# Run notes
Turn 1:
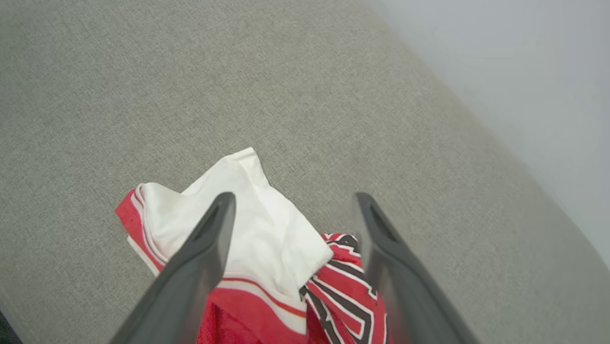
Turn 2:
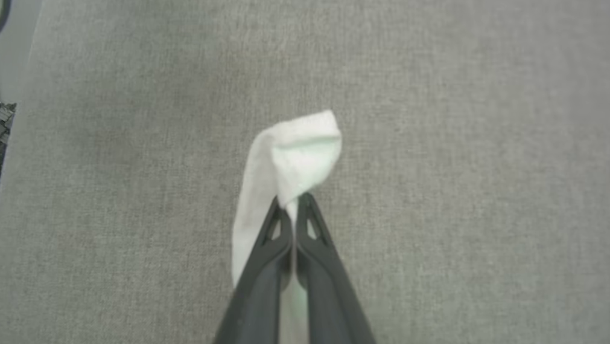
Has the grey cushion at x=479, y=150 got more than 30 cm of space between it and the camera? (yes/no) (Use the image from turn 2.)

No

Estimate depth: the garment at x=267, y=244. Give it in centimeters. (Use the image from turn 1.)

The distance between the camera and the garment at x=267, y=244 comes out to 20.1 cm.

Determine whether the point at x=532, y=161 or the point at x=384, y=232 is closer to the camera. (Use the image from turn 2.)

Depth-wise, of the point at x=532, y=161 and the point at x=384, y=232, the nearer is the point at x=384, y=232.

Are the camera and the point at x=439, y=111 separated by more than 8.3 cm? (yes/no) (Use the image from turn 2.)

Yes

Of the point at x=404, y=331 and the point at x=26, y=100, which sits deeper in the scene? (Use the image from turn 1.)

Comparing how far the point at x=404, y=331 and the point at x=26, y=100 are from the camera, the farther is the point at x=26, y=100.

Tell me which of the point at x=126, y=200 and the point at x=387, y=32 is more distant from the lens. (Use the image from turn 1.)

Between the point at x=126, y=200 and the point at x=387, y=32, the object deeper in the scene is the point at x=387, y=32.

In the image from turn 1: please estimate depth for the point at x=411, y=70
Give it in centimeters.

The estimated depth of the point at x=411, y=70 from the camera is 39.3 cm.

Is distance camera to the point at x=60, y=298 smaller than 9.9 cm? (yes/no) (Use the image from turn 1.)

No

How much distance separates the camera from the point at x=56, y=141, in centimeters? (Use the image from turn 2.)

As far as I can tell, the point at x=56, y=141 is 13.9 cm from the camera.

